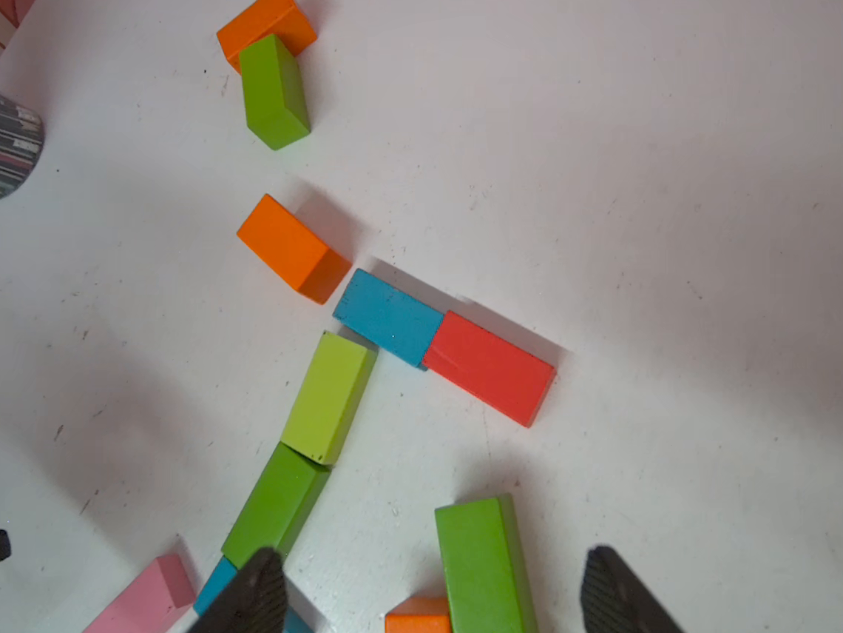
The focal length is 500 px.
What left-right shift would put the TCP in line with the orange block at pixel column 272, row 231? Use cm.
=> Left: 9.8 centimetres
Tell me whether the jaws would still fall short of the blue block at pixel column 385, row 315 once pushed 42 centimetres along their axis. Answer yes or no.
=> No
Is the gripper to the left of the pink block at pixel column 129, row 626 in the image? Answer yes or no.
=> No
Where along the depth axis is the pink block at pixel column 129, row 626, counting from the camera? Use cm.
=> 26.3 centimetres
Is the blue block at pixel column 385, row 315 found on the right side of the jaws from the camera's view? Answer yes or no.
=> No
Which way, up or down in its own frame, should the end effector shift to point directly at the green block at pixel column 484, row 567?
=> Down
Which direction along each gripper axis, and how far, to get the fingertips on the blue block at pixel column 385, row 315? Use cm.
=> Left: 3.0 centimetres / down: 4.2 centimetres / forward: 17.0 centimetres
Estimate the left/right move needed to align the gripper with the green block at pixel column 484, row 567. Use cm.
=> Right: 1.8 centimetres
